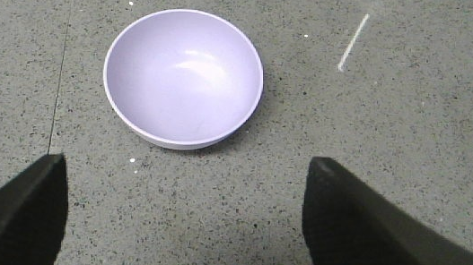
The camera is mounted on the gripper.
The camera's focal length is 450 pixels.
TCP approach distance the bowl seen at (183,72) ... 0.29 meters
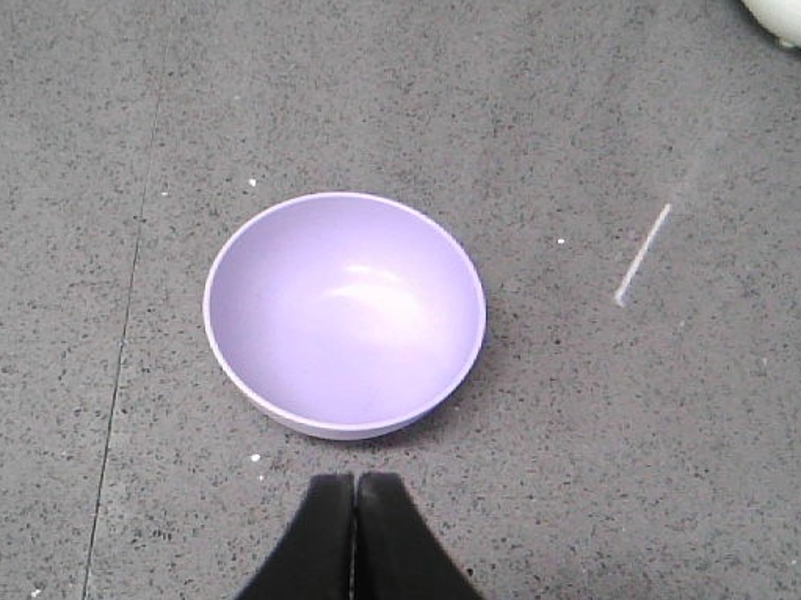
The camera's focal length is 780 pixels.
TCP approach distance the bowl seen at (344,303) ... 0.29 meters
